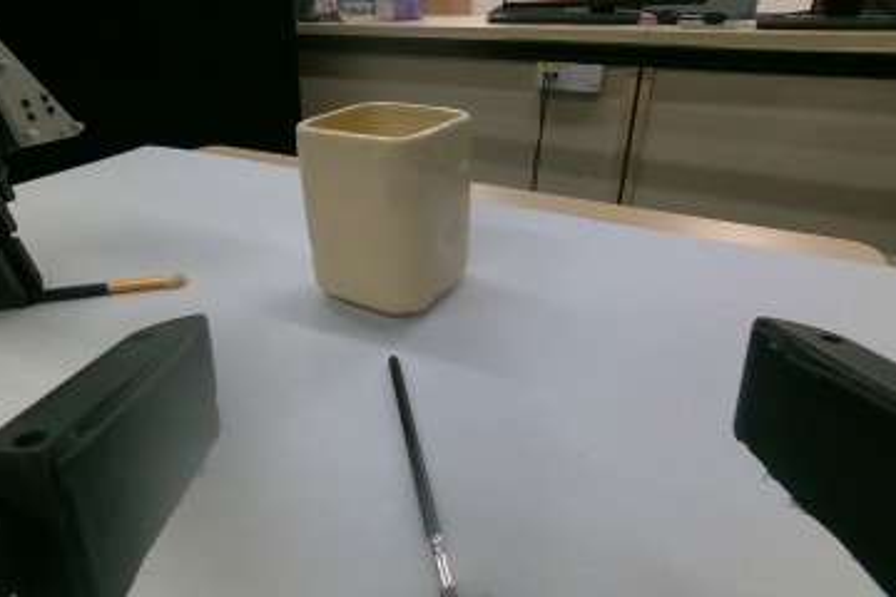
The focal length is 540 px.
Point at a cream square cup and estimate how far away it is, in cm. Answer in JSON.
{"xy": [387, 150], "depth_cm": 27.3}
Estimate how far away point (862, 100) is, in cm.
119.2
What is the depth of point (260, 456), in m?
0.236
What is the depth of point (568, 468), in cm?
22.6
